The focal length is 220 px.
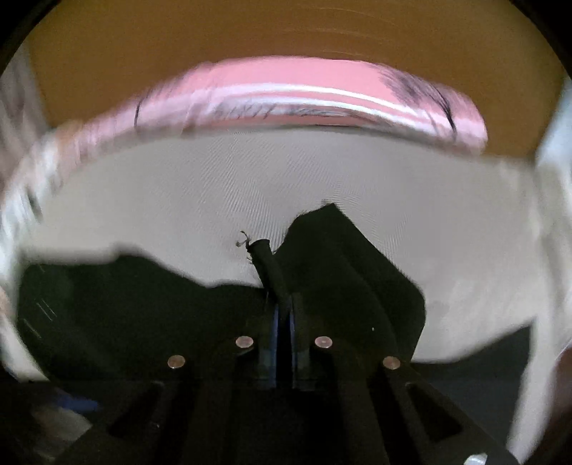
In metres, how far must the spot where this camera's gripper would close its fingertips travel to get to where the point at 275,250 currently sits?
0.109

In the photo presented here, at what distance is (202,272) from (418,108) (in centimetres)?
40.1

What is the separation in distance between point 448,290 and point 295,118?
0.314 m

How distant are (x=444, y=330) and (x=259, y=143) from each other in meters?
0.364

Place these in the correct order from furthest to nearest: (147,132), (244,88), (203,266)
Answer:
(147,132) > (244,88) > (203,266)

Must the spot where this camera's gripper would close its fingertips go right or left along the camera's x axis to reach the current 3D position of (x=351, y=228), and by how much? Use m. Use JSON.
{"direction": "right", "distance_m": 0.073}

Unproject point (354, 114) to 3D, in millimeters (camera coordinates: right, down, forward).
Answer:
(107, -194, 282)

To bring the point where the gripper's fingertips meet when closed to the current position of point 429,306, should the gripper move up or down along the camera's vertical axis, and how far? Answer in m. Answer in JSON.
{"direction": "down", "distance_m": 0.030}

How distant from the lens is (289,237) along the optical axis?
0.781 ft

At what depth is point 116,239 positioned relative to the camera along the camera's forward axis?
0.266 metres

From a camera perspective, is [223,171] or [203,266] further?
[223,171]

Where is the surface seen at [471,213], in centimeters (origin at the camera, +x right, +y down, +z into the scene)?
(28.4, -4.5, 24.2)

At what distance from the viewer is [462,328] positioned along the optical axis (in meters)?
0.172

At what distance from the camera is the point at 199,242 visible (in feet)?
0.819

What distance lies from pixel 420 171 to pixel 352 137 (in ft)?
0.403

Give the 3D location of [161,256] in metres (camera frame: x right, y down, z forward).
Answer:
(-0.152, 0.017, 0.245)

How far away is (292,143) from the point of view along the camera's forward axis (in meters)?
0.324

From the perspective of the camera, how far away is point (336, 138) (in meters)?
0.323

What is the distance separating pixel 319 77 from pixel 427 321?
14.40 inches

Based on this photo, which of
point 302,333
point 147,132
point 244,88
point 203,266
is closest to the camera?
point 302,333

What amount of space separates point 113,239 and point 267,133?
0.990 ft

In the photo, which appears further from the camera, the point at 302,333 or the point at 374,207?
the point at 374,207

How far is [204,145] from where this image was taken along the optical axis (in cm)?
34.3

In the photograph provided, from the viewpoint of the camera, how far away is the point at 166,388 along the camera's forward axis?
5.5 cm

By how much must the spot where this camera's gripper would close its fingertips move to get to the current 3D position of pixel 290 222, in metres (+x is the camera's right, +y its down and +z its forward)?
(0.007, -0.060, 0.124)

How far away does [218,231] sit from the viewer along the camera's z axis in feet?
0.839

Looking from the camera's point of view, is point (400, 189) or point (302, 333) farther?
point (400, 189)
